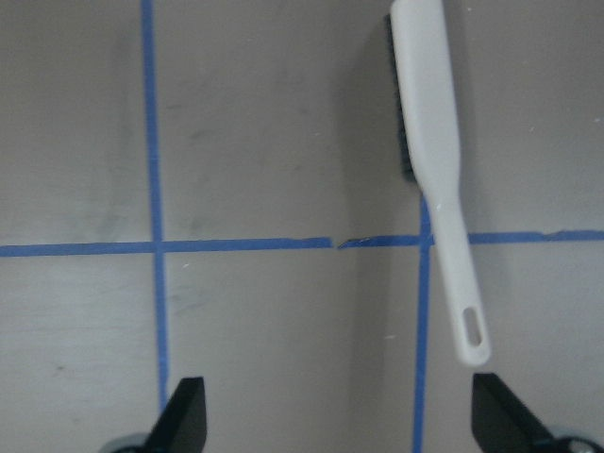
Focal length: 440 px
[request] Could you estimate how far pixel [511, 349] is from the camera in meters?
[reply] The depth is 0.400 meters.
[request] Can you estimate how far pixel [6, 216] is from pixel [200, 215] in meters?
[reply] My estimate is 0.161 meters.
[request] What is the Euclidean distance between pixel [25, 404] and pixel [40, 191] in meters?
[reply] Roughly 0.192 meters.
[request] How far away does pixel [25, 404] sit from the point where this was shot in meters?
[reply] The camera is 0.385 meters from pixel [25, 404].
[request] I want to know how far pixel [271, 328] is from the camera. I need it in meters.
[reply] About 0.387 meters from the camera.
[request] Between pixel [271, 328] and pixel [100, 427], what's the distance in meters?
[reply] Approximately 0.179 meters.
